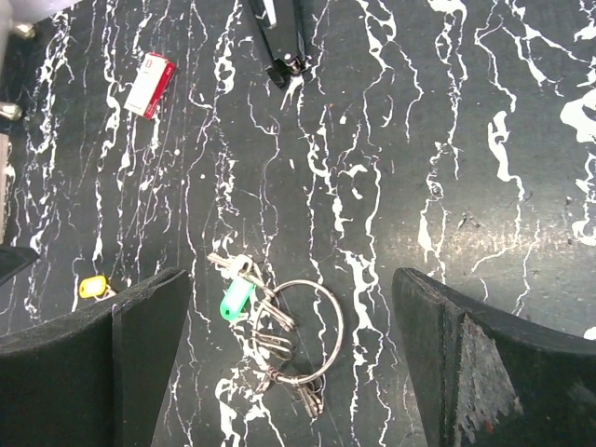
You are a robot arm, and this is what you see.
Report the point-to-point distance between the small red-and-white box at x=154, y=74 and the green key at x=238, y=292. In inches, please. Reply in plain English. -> From the small red-and-white box at x=154, y=74 to the green key at x=238, y=292 it is 10.6 in.
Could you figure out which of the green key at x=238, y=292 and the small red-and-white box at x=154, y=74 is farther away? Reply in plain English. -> Of the two, the green key at x=238, y=292 and the small red-and-white box at x=154, y=74, the farther is the small red-and-white box.
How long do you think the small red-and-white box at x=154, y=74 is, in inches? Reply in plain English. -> The estimated length of the small red-and-white box at x=154, y=74 is 2.8 in.
